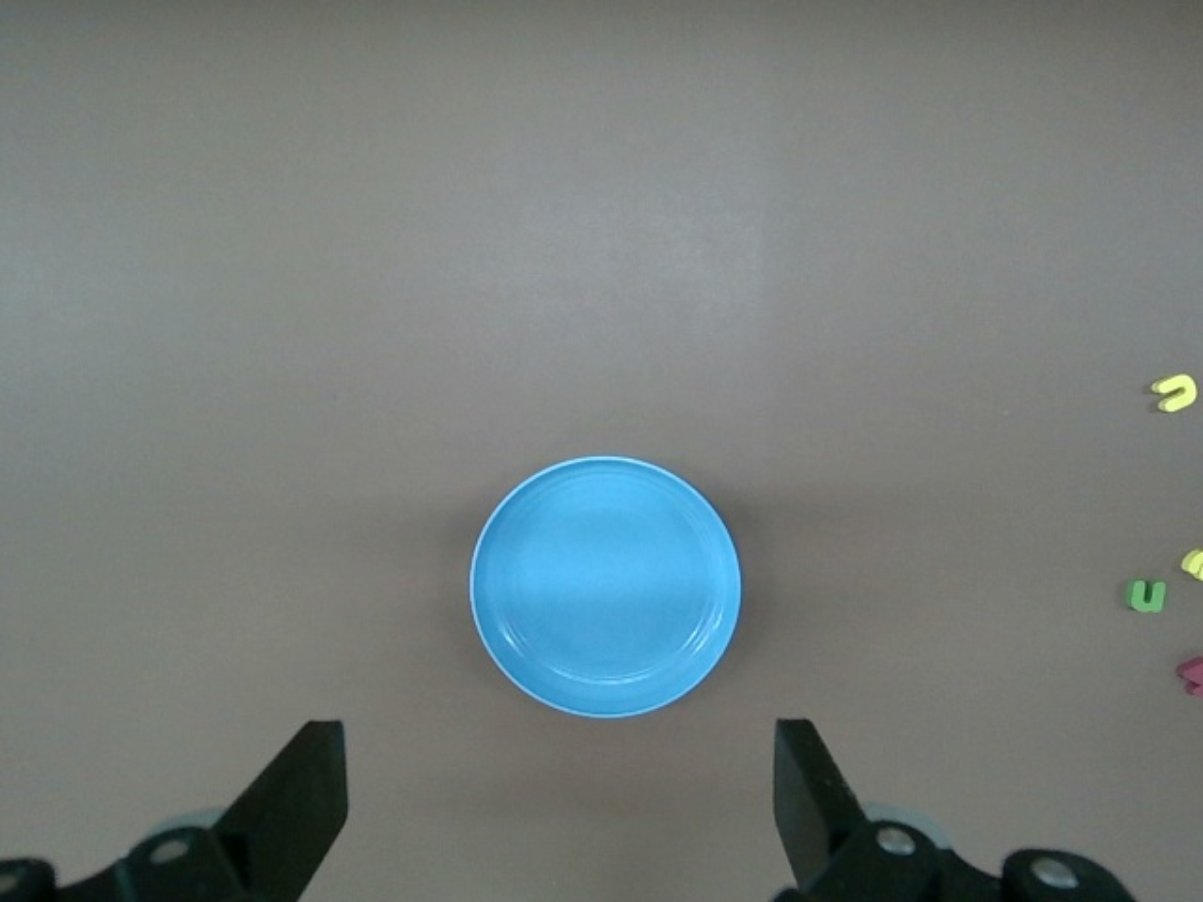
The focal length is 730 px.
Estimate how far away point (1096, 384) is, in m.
0.525
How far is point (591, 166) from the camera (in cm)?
51.6
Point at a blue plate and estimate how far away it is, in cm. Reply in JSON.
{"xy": [604, 562], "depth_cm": 54.8}
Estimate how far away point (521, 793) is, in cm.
58.0
